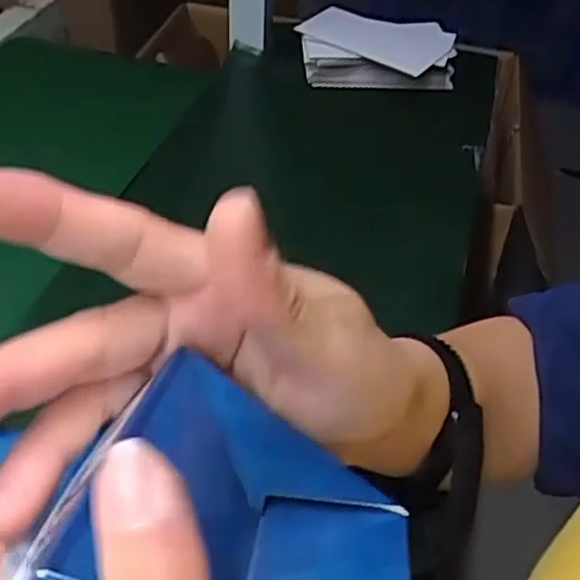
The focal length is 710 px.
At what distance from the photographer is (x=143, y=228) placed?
0.172 m

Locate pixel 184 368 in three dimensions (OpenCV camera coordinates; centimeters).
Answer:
(-2.7, 2.0, 18.3)

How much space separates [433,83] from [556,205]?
1.194 metres

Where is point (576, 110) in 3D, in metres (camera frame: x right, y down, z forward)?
(0.779, -0.488, 1.916)

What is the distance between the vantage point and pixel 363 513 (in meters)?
0.198

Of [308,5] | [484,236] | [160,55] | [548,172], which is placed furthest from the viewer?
[308,5]

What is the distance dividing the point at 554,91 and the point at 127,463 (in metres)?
2.024

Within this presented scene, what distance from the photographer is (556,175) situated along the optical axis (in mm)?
1836

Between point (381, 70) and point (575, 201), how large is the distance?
50.29 inches

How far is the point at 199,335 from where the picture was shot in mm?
189

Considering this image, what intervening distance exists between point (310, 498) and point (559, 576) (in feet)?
0.378

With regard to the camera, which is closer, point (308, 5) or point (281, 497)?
point (281, 497)

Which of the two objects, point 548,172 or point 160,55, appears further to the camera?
point 548,172

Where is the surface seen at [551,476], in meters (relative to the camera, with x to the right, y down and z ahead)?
(0.130, 0.093, 0.350)

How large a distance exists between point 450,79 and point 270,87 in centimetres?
19.9

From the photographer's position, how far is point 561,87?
191.7 centimetres

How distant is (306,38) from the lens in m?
0.761

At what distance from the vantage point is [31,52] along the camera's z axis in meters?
0.801

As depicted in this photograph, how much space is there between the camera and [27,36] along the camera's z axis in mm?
820

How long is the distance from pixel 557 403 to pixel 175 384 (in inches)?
8.41

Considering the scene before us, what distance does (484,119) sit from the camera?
0.834m

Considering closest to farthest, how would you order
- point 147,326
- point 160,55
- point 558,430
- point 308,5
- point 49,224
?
point 49,224, point 147,326, point 558,430, point 160,55, point 308,5

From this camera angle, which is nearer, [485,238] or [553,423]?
[553,423]
